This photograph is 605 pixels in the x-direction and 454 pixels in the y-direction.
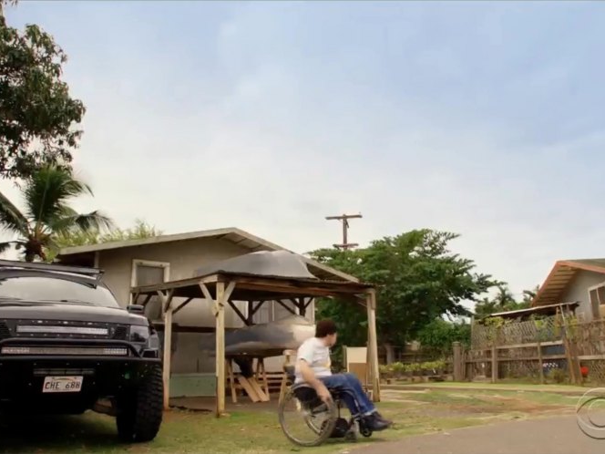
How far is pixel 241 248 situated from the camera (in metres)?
16.0

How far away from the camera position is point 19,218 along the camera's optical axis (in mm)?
18023

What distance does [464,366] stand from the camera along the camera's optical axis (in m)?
22.6

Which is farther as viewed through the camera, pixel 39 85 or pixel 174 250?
pixel 174 250

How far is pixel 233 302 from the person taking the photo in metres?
15.3

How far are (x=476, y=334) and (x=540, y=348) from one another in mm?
4843

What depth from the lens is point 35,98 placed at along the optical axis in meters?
11.5

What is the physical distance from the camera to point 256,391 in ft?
42.3

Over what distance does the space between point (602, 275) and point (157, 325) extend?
16.7m

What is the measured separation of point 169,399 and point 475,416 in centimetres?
670

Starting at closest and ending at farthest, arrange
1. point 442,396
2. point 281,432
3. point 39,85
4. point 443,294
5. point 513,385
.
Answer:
1. point 281,432
2. point 39,85
3. point 442,396
4. point 513,385
5. point 443,294

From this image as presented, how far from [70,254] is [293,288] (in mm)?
4792

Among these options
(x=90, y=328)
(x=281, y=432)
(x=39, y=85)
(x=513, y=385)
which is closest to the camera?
(x=90, y=328)

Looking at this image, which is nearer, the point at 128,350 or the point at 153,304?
the point at 128,350

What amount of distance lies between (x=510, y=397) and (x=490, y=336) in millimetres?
8622

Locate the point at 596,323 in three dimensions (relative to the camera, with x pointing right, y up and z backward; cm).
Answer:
(743, -243, -1549)

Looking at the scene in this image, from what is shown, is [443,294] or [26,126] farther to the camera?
[443,294]

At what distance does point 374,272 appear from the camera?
105ft

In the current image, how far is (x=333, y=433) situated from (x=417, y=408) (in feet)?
14.4

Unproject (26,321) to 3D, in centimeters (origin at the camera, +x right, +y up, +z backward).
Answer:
(-261, -89, -578)

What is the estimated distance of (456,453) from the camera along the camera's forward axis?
5.70 metres

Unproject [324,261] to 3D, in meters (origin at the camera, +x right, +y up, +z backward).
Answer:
(1.30, -1.99, -35.60)

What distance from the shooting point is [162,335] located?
13.9 metres
